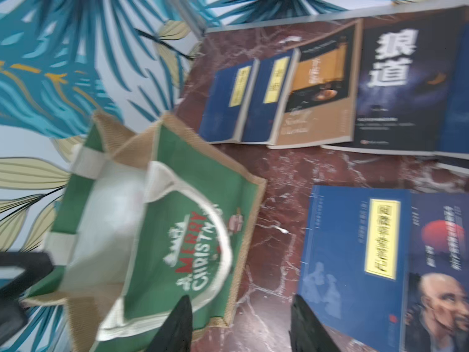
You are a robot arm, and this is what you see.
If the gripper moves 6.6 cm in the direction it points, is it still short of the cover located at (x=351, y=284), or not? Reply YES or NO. YES
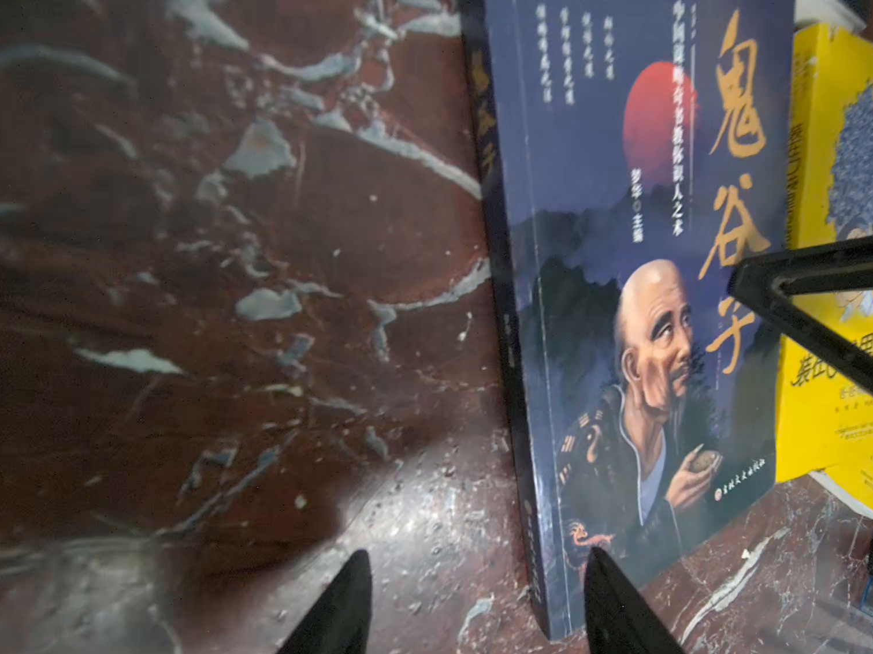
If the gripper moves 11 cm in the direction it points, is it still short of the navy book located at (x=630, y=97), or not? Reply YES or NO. NO
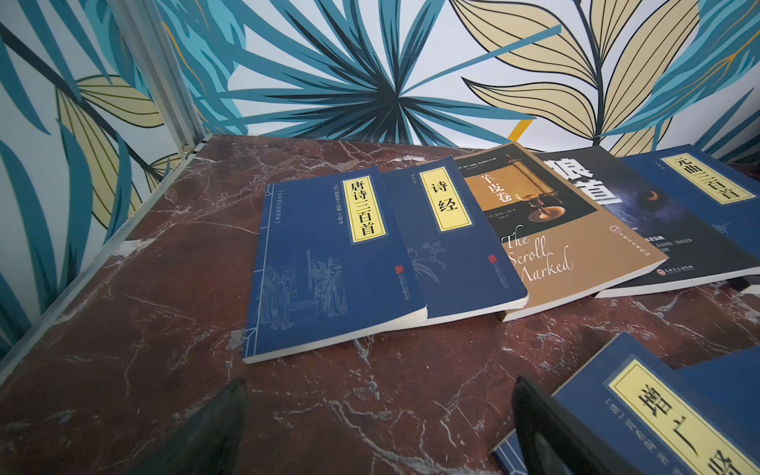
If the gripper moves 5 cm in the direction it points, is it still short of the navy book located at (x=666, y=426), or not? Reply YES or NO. NO
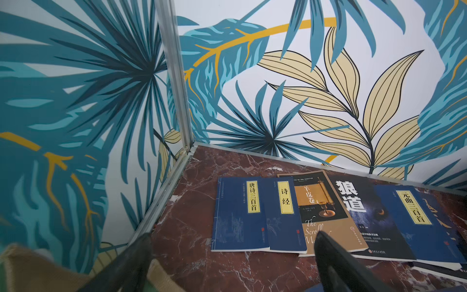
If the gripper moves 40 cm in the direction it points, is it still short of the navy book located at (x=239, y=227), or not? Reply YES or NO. NO
